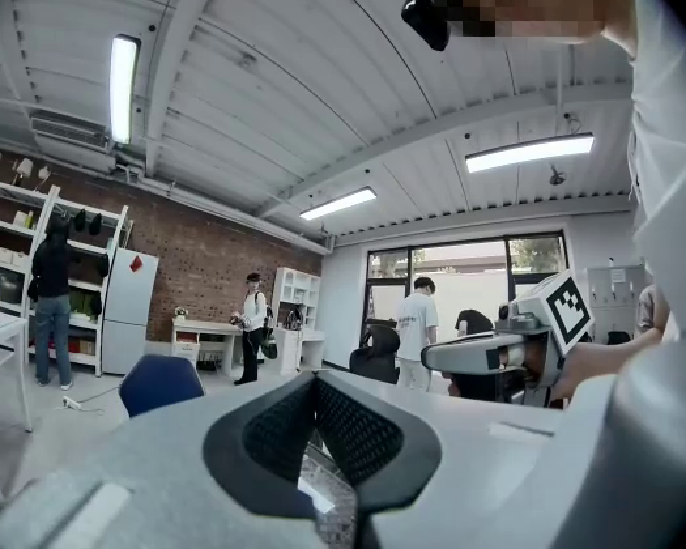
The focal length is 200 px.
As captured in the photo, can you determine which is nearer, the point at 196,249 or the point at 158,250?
the point at 158,250

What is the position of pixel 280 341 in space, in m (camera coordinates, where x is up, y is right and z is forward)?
(-1.223, -1.109, 3.304)

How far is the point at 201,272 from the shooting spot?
2745 mm

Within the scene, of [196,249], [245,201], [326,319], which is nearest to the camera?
[196,249]

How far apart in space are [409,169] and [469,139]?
2.610ft

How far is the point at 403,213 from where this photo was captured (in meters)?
3.440

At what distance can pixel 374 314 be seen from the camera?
4.325 metres

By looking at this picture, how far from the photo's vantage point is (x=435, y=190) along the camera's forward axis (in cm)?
263.2

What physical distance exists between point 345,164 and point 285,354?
311.9 centimetres

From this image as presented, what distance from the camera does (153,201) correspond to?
6.908ft

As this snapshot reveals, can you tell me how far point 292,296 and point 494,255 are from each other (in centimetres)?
389.6

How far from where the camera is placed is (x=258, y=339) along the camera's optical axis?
237.5 cm

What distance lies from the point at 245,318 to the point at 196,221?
1906 mm

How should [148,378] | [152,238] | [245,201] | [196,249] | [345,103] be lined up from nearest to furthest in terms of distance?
[148,378]
[345,103]
[152,238]
[196,249]
[245,201]

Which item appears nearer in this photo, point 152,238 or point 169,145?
point 169,145

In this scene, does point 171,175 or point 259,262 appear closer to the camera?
point 171,175

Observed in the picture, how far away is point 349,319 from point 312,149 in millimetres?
3337

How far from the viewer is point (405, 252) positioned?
13.338ft

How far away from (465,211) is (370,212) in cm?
164.3

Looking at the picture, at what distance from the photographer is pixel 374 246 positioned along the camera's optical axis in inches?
168.89

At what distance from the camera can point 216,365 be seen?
270.7cm

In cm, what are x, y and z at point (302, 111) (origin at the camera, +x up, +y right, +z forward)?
(155.8, -33.7, 153.2)

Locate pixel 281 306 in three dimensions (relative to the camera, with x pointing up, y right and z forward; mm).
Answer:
(-648, -1222, 3771)
